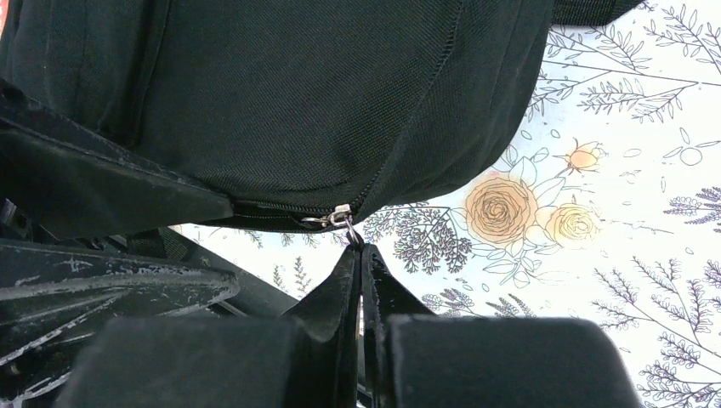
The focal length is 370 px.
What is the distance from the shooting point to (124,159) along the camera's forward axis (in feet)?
0.453

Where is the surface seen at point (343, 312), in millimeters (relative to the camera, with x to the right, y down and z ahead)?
(-5, 23, 80)

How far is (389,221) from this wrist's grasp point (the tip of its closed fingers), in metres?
0.095

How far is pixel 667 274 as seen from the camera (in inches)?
7.38

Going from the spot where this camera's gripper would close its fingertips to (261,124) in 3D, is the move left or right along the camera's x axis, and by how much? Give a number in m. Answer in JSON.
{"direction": "left", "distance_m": 0.044}

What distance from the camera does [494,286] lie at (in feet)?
0.710

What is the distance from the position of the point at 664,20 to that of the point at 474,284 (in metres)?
0.177

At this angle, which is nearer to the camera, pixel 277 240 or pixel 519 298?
pixel 519 298

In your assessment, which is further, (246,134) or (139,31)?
(139,31)

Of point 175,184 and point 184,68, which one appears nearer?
point 175,184

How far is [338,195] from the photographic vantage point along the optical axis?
14.2cm

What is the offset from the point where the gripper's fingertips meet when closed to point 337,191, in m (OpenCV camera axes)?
(-0.010, -0.025, -0.007)

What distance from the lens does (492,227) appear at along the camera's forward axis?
0.719ft

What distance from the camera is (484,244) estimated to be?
220 mm

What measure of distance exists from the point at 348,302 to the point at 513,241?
0.156m

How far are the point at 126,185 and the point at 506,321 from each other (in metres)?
0.152

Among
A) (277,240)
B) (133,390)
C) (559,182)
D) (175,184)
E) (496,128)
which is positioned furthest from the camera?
(277,240)

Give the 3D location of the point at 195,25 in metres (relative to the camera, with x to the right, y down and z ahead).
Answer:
(-0.086, -0.094, 0.187)

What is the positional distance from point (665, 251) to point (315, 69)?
0.646 ft

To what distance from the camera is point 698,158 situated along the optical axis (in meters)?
0.187

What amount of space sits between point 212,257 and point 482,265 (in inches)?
8.17

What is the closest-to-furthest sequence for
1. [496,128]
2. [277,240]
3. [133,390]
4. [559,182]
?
1. [133,390]
2. [496,128]
3. [559,182]
4. [277,240]

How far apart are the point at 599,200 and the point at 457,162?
0.098m

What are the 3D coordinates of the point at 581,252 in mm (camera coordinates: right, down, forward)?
(120, 24, 202)

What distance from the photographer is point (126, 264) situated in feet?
0.380

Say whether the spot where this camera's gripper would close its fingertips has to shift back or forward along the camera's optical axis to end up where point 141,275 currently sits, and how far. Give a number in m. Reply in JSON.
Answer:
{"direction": "back", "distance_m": 0.030}

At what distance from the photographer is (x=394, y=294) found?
0.093m
